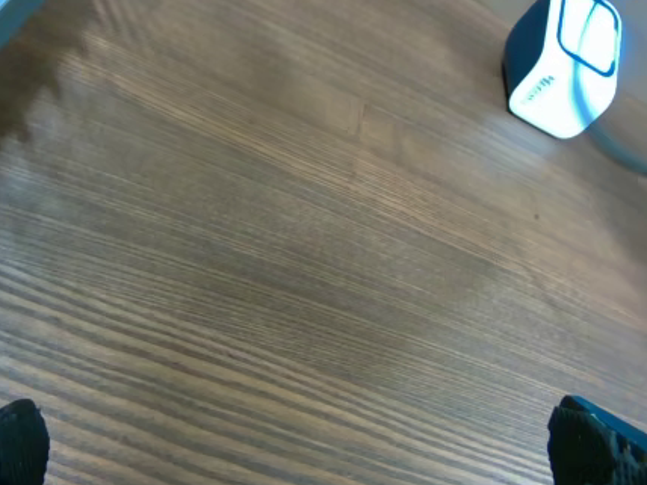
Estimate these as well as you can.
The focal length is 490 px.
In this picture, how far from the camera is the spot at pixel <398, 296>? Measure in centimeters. 30.2 cm, roughly.
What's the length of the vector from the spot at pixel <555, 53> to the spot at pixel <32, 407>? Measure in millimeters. Close to 488 mm.
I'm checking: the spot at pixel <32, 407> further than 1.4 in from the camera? Yes.
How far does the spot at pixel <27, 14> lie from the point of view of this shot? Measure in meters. I'd estimate 0.269 m.
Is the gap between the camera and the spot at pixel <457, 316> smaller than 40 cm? Yes.
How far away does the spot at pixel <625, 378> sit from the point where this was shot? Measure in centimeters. 36.3 cm.
